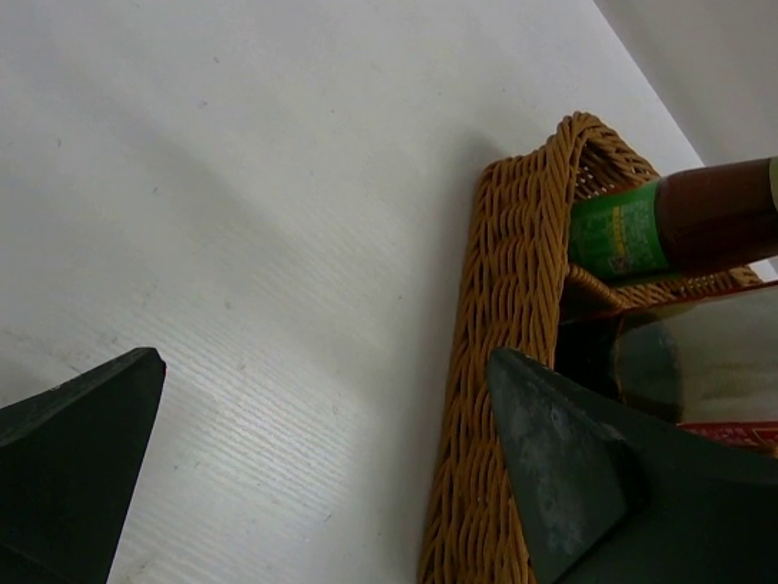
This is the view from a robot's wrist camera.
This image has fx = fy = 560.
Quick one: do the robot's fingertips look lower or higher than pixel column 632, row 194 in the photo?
lower
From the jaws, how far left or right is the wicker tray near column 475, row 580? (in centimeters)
6.2 centimetres right
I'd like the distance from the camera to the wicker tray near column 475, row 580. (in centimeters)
23.5 centimetres
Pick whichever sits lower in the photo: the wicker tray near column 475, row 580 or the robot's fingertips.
the wicker tray near column 475, row 580
